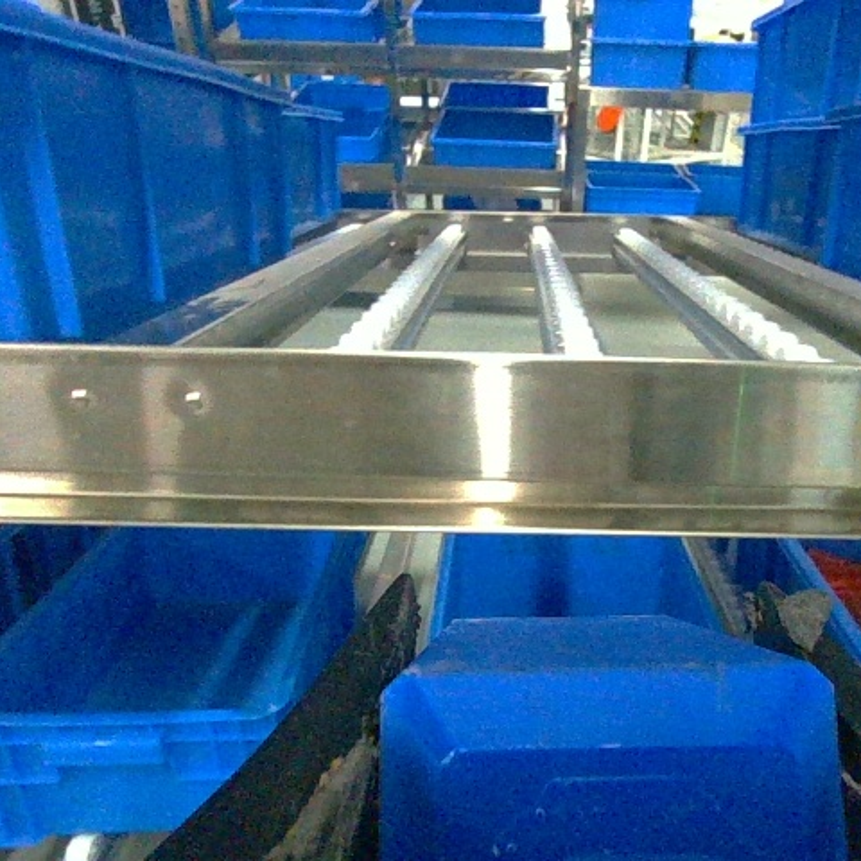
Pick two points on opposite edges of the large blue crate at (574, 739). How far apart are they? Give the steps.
Actual size ≈ 4.1 cm
Edges: (382, 739), (834, 739)
Size in pixels = 834 - 382 = 452 px
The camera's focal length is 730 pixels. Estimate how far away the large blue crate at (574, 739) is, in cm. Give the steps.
Depth = focal length × actual size / size in pixels = 730 × 4.1 / 452 = 6.6 cm
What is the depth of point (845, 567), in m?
1.031
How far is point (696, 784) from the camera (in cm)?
6.4
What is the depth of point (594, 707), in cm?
6.5
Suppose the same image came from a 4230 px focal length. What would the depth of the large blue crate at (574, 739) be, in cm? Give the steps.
Depth = focal length × actual size / size in pixels = 4230 × 4.1 / 452 = 38.4 cm
